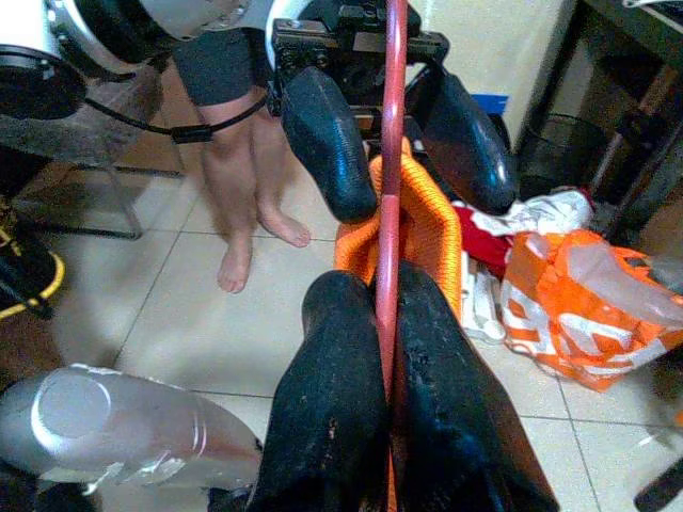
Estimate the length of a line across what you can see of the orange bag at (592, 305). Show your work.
True span ~ 31.5 cm
Opposite edges: (564, 377), (615, 248)
Span in pixels = sqrt((615 - 564)**2 + (377 - 248)**2) = 139 px
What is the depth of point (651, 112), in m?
1.020
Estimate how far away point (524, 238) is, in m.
0.952
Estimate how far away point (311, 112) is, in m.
0.124
